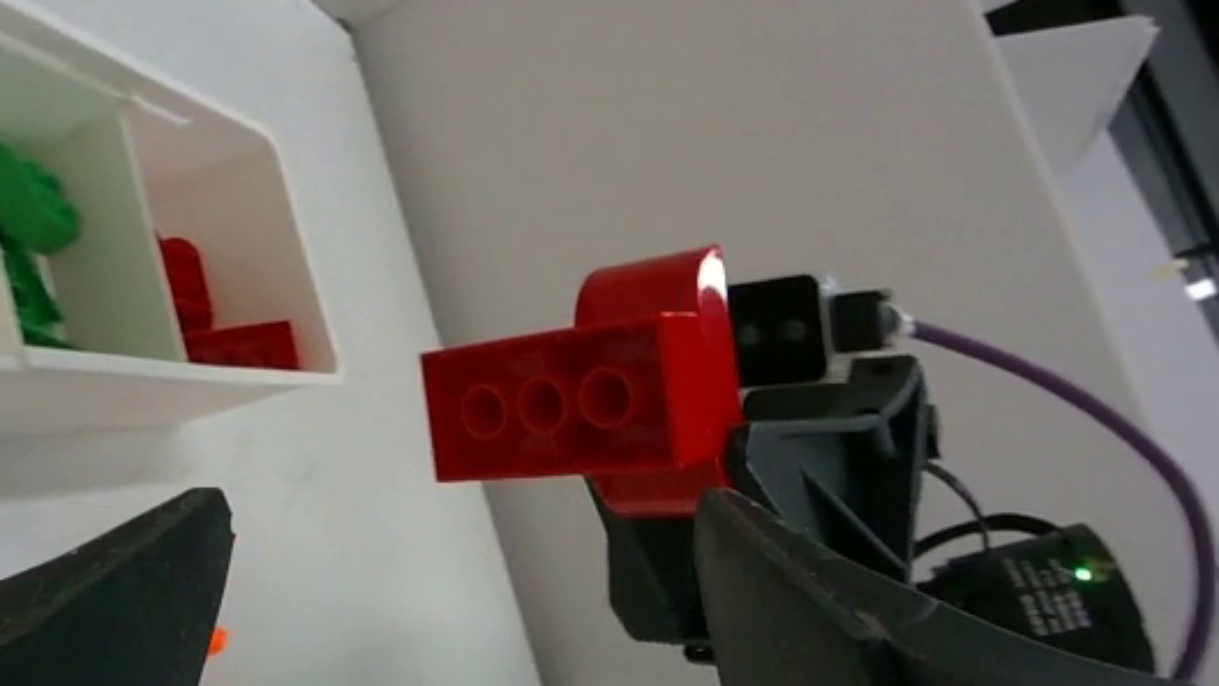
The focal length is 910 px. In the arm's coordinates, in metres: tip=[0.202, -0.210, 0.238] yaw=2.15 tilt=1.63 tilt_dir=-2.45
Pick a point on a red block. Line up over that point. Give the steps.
Red block: pixel (612, 396)
Going straight down, the gripper lands: left of the image
Error right in the image ~ 0.021 m
Error up in the image ~ 0.036 m
Image right, in the arm's axes = (cos(yaw), sin(yaw)) = (cos(2.15), sin(2.15)) = (-0.547, 0.837)
Image up, in the arm's axes = (-sin(yaw), cos(yaw)) = (-0.837, -0.547)
Move = error right * image right + error up * image up = 0.021 * (-0.547, 0.837) + 0.036 * (-0.837, -0.547) = (-0.042, -0.002) m
Target = tip + move = (0.202, -0.210) + (-0.042, -0.002) = (0.160, -0.212) m
Length of the move = sqrt((-0.042)**2 + (-0.002)**2) = 0.042 m
Lined up already (within 0.02 m)? 0.042 >= 0.02, so no
